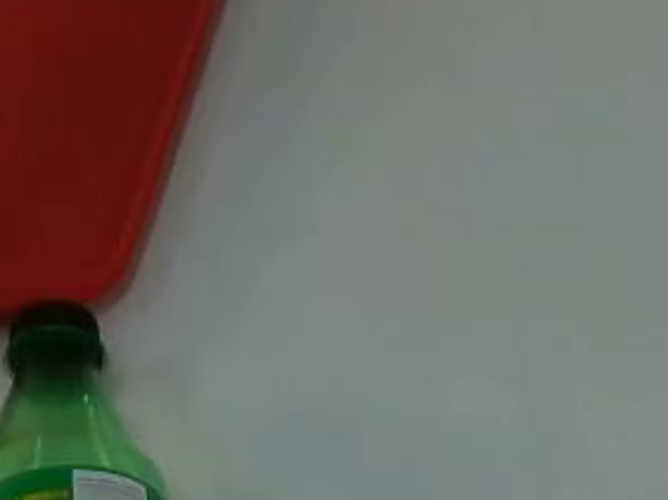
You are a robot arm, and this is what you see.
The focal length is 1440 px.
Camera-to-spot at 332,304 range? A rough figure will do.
53 centimeters
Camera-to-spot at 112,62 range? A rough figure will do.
63 centimeters
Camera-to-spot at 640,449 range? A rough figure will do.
47 centimeters
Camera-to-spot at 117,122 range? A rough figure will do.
60 centimeters
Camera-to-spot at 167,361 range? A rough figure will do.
52 centimeters
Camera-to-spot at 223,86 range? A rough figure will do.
62 centimeters
